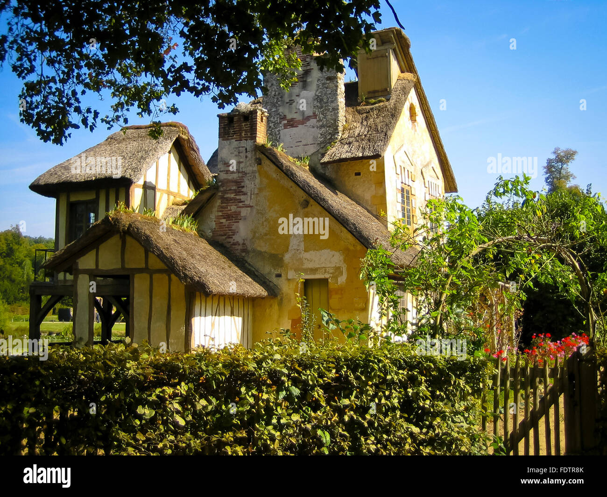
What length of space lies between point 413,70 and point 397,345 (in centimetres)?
1342

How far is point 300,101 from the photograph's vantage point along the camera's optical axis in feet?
51.1

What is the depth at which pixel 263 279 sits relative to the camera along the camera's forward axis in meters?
12.5

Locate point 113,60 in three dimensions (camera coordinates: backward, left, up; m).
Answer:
(-6.67, 2.42, 2.39)

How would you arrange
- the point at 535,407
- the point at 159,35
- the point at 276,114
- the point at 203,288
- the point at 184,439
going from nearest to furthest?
the point at 184,439 < the point at 535,407 < the point at 159,35 < the point at 203,288 < the point at 276,114

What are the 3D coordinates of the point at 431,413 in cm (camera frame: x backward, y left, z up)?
(-531, -130, -167)

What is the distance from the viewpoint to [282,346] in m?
5.30

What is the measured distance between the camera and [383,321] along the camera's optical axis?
1170 cm

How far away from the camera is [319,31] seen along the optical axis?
6.48 m

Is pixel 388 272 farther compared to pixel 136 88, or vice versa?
pixel 136 88

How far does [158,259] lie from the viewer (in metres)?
10.9

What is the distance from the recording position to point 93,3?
21.1 ft

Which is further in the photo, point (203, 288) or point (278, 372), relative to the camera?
point (203, 288)

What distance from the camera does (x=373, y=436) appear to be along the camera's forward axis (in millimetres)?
4957

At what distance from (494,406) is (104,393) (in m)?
4.26

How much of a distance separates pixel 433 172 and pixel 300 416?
553 inches

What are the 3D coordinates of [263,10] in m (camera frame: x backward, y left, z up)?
(-6.85, 0.53, 3.10)

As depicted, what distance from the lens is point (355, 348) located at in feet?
17.3

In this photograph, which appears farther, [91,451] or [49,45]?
[49,45]

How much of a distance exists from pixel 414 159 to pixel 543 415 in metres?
10.7

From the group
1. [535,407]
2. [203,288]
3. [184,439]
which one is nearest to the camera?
[184,439]

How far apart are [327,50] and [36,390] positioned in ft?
17.0
